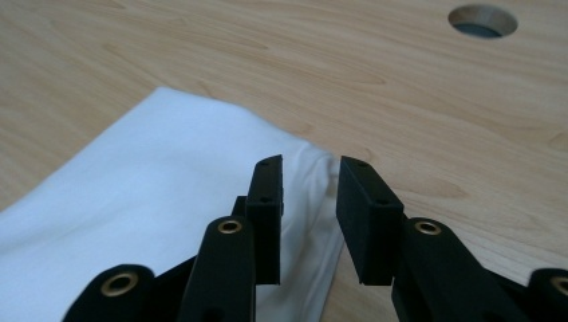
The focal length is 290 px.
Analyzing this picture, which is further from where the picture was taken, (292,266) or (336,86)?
(336,86)

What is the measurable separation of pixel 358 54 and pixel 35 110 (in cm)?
25.2

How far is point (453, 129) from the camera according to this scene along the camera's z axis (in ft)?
0.58

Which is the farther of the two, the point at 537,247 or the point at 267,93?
the point at 267,93

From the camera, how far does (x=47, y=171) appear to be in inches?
7.37

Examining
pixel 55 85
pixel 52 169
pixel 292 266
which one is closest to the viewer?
pixel 292 266

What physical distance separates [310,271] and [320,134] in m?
0.10

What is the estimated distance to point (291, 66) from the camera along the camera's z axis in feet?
0.73

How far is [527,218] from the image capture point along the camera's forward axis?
143 millimetres

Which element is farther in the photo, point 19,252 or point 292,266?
point 19,252

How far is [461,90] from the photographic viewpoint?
194 millimetres

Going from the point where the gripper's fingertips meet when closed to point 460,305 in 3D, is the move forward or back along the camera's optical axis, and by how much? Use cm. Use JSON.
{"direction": "back", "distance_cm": 6.9}

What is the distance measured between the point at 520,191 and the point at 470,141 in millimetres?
36

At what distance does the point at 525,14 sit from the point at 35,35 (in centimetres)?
44.3

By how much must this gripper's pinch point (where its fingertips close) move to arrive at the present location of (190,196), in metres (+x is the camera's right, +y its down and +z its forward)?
(-0.060, 0.013, 0.049)

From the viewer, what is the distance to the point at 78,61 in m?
0.25

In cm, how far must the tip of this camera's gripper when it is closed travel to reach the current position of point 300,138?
7.2

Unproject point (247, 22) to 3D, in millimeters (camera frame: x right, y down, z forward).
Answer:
(-33, -126, 264)

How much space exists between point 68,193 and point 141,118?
6.5 cm

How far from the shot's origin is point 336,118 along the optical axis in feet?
0.62

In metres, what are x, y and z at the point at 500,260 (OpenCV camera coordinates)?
(0.100, 0.046, 0.133)

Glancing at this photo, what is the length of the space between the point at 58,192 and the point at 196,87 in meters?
0.11

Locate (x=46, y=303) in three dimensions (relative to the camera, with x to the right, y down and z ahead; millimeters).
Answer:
(-108, 65, 132)

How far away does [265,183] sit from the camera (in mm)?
73

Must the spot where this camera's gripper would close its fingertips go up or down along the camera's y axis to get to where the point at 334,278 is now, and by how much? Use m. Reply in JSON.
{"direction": "down", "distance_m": 0.048}

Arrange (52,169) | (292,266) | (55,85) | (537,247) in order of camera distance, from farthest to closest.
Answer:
(55,85)
(52,169)
(537,247)
(292,266)

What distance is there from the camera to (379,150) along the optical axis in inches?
6.79
